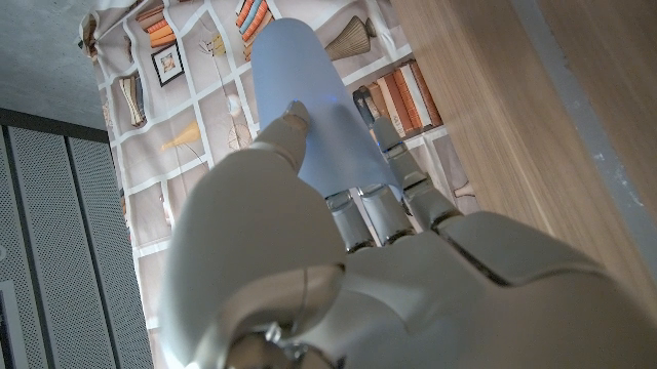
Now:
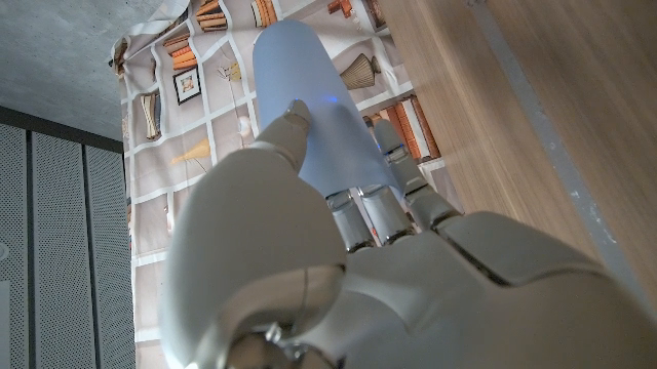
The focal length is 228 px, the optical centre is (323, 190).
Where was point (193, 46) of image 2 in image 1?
[169, 19]
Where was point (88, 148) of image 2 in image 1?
[72, 140]
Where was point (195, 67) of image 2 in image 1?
[174, 43]
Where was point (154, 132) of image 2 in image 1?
[139, 118]
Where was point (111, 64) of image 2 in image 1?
[81, 45]
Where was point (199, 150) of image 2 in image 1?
[189, 134]
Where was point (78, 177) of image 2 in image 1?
[66, 171]
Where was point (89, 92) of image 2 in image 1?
[63, 79]
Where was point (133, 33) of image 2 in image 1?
[101, 7]
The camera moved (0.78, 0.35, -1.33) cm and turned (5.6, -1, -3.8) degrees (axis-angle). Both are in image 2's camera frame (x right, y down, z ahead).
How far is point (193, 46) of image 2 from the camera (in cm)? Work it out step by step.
Same point in image 1: (169, 19)
Lens distortion: small, but non-square pixels can throw off triangulation
Depth by eye: about 72.3 cm
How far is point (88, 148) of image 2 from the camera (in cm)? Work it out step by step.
Same point in image 1: (72, 140)
Lens distortion: small
Without the rotation = (72, 140) rotated by (-5.6, 1, 3.8) degrees = (88, 148)
Parallax in x = 88 - 88 = 0 px, too small to triangulate
Depth by eye: about 125.9 cm
